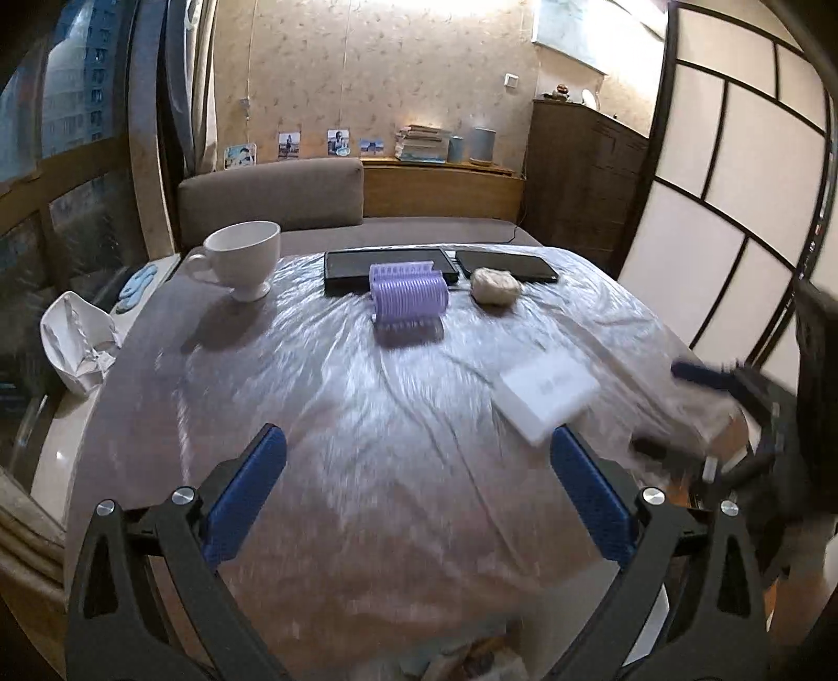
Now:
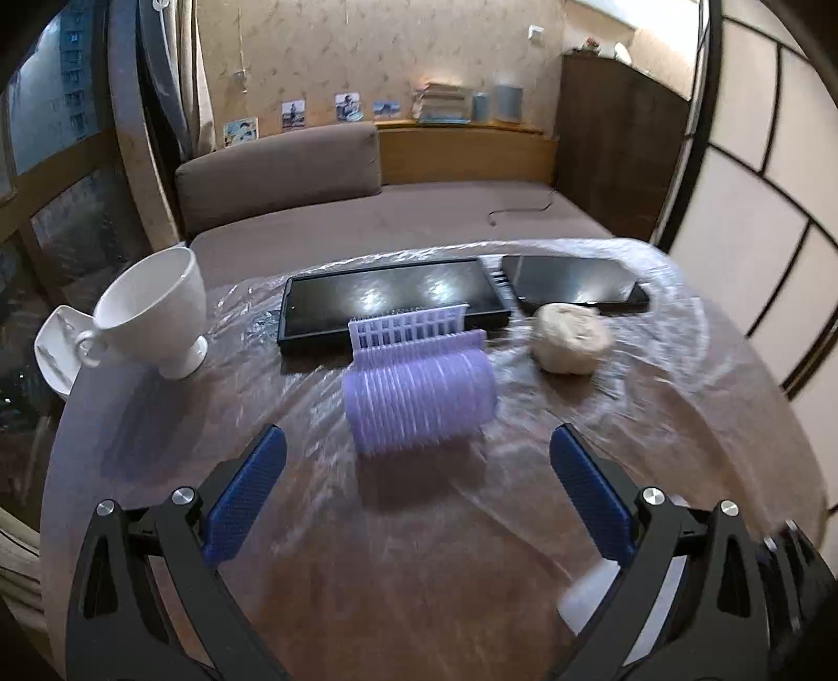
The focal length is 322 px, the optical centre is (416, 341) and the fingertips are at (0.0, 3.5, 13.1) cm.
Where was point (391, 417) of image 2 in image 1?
[392, 302]
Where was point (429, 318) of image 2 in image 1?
[412, 265]
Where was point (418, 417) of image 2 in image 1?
[407, 302]
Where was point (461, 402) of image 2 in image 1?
[429, 296]
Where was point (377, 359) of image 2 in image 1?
[385, 278]
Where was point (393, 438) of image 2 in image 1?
[394, 312]
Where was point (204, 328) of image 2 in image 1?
[269, 274]
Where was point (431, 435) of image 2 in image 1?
[413, 314]
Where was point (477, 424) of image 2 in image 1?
[437, 312]
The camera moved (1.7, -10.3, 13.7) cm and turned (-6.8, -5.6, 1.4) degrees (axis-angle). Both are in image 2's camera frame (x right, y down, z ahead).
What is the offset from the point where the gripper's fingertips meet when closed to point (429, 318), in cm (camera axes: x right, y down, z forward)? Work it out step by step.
In image 1: (412, 265)
Lens distortion: small
Corrected for the turn = (412, 265) rotated by (6.8, 5.6, -1.4) degrees = (442, 223)
Parallax in y = 223 - 318 = -95 px
Pixels from centre = 223 - 341 = -118 px
Depth = (focal length * move down - pixels from centre * move ahead) / parallax = (322 * (-10.3) - (-118) * 13.7) / (-95) = (-3316.6 - (-1616.6)) / (-95) = -1700 / (-95) = 17.9 cm
Right of the camera = (x - centre x) * depth / focal length = (429 - 416) * 17.9 / 322 = 0.7 cm
Down from the camera = (y - centre y) * depth / focal length = (318 - 341) * 17.9 / 322 = -1.3 cm
From the fingertips = (right, down, depth) - fingertips = (0.7, -1.3, 17.9) - (0.0, 3.5, 13.1) = (0.7, -4.8, 4.8) cm
Is that point where the fingertips would close? no
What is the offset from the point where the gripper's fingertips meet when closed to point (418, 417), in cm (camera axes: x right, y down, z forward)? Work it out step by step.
In image 1: (407, 302)
Lens distortion: small
Corrected for the turn = (407, 302) rotated by (6.8, 5.6, -1.4) degrees = (437, 262)
Parallax in y = 262 - 417 = -155 px
Pixels from centre = 262 - 341 = -79 px
Depth = (focal length * move down - pixels from centre * move ahead) / parallax = (322 * (-10.3) - (-79) * 13.7) / (-155) = (-3316.6 - (-1082.3)) / (-155) = -2234.3 / (-155) = 14.4 cm
Right of the camera = (x - centre x) * depth / focal length = (418 - 416) * 14.4 / 322 = 0.1 cm
Down from the camera = (y - centre y) * depth / focal length = (417 - 341) * 14.4 / 322 = 3.4 cm
From the fingertips = (right, down, depth) - fingertips = (0.1, 3.4, 14.4) - (0.0, 3.5, 13.1) = (0.1, -0.1, 1.3) cm
Is that point where the fingertips would close? maybe
